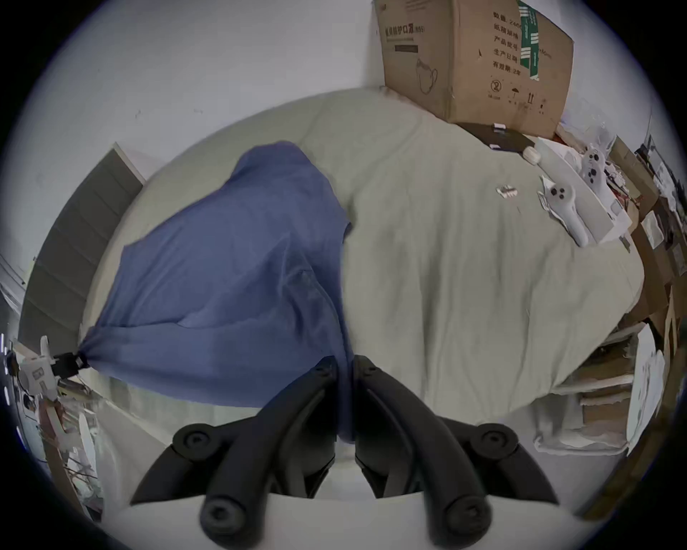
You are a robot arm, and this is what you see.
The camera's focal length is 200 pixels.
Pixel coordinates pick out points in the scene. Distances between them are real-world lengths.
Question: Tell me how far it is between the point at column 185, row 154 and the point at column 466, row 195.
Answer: 1.136m

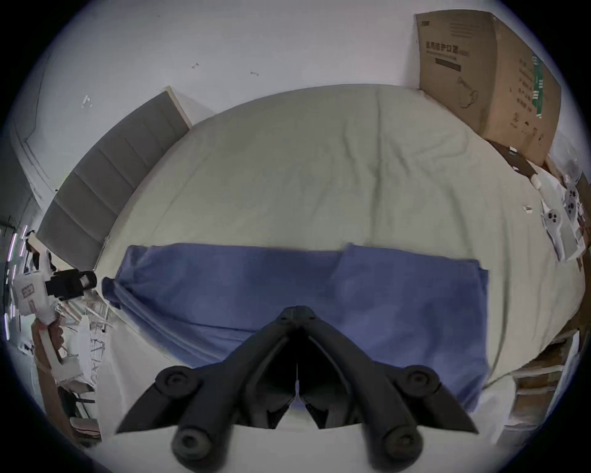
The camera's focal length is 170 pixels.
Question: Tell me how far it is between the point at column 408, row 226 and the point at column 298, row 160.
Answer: 0.231m

